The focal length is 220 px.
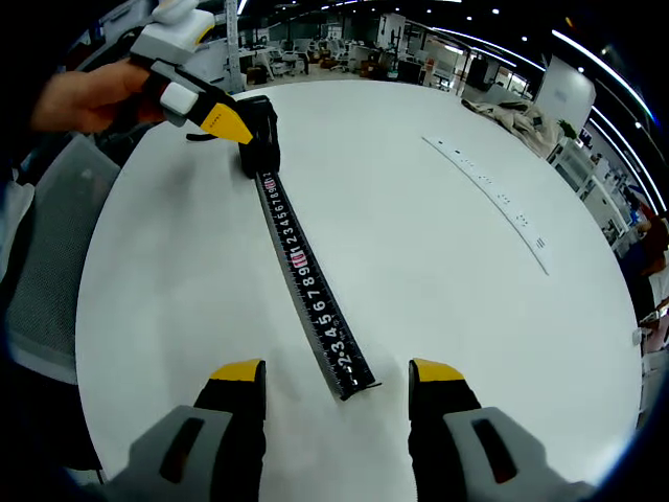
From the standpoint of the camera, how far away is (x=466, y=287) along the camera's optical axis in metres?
0.175

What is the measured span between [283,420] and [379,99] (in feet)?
1.984

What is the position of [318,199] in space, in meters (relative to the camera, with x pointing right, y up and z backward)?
(-0.020, 0.060, -0.217)

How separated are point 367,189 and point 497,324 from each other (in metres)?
0.190

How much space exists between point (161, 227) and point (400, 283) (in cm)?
25.5

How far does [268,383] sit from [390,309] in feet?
0.340

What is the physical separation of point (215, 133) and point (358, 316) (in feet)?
0.644

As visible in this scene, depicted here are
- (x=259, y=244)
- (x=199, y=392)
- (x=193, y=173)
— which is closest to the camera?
(x=199, y=392)

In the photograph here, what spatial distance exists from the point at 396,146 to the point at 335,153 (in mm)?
99

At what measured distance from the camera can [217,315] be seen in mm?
147

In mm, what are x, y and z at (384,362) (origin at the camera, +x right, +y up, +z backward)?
(32, -72, -139)

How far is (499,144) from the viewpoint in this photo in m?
0.396

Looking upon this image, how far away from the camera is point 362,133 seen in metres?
0.308

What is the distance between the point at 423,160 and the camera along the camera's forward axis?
280 mm

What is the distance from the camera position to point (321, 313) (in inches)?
5.61

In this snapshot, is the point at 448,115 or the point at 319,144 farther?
the point at 448,115

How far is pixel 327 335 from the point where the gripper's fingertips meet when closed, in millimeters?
19

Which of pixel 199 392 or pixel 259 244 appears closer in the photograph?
pixel 199 392

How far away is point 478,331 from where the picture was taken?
15.3 cm

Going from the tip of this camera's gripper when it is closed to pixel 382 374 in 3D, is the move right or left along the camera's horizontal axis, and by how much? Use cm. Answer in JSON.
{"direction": "right", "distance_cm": 2.6}

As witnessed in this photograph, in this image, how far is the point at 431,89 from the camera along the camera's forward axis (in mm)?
635

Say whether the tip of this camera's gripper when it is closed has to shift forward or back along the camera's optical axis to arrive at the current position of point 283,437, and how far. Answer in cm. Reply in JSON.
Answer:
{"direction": "back", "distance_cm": 1.9}

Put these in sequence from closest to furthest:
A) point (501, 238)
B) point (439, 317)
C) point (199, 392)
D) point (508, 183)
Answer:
point (199, 392) < point (439, 317) < point (501, 238) < point (508, 183)

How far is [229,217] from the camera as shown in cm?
19.8

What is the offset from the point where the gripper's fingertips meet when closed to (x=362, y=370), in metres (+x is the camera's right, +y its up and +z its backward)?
(0.010, -0.006, 0.004)

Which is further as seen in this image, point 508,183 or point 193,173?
point 508,183

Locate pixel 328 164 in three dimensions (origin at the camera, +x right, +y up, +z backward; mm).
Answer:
(-12, 114, -252)
